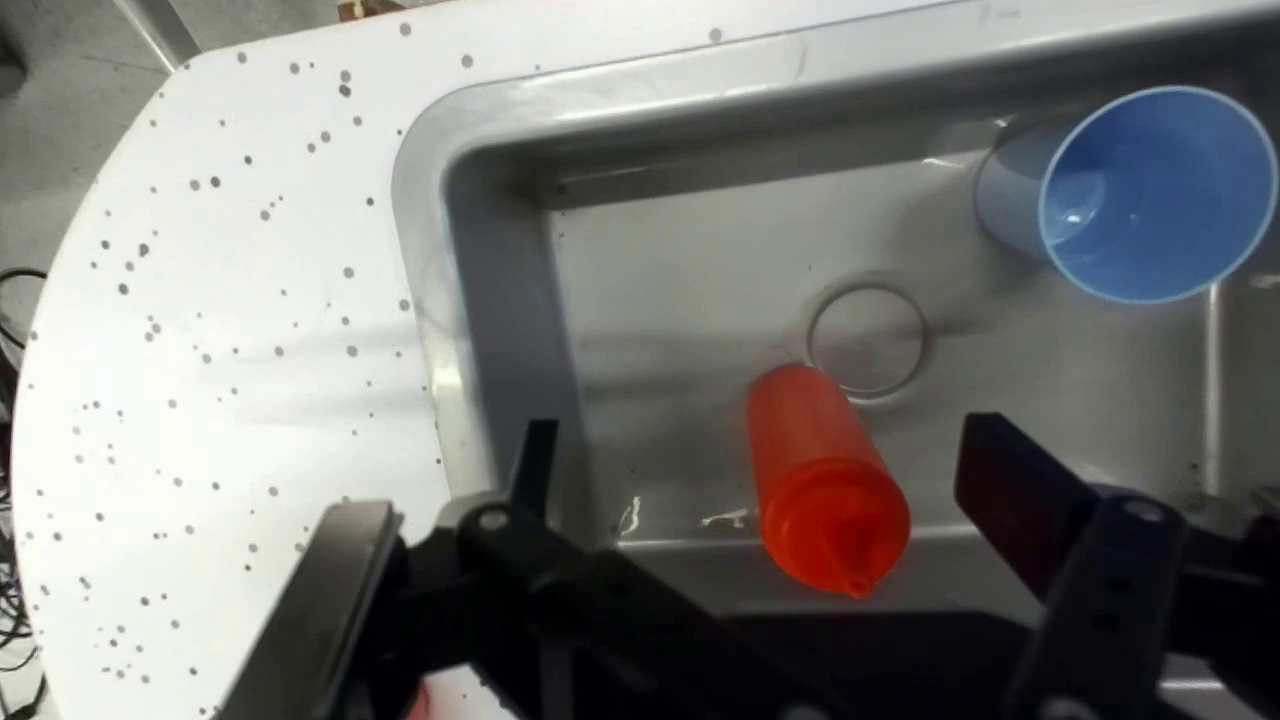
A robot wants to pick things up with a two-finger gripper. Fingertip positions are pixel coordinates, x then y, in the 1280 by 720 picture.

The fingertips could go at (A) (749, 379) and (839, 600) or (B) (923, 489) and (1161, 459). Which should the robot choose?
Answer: A

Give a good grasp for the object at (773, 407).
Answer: [[721, 497], [933, 464]]

